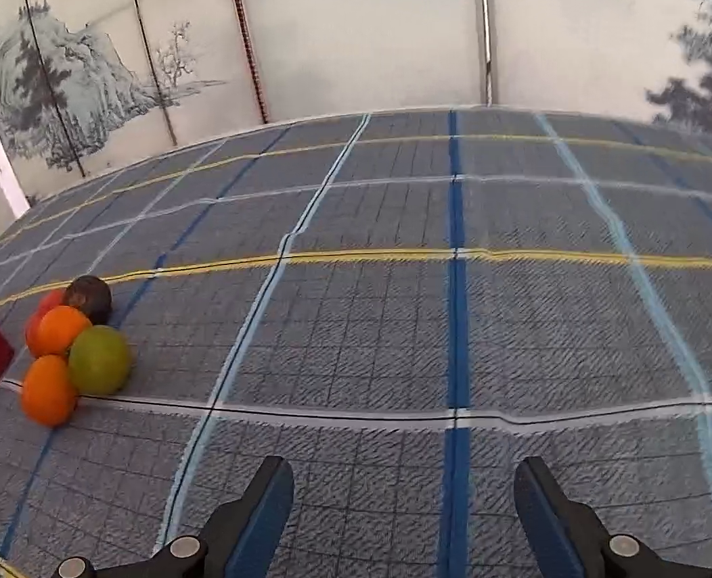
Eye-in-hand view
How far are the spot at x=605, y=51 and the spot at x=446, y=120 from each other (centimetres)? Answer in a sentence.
distance from the spot at x=605, y=51 to the spot at x=446, y=120 is roughly 45.5 centimetres
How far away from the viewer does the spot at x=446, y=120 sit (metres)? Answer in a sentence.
The distance between the lens and the spot at x=446, y=120 is 0.442 metres.
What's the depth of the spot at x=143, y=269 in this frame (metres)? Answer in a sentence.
From the viewpoint of this photo, the spot at x=143, y=269 is 0.291 metres away.
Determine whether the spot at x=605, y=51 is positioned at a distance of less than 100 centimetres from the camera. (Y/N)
Y
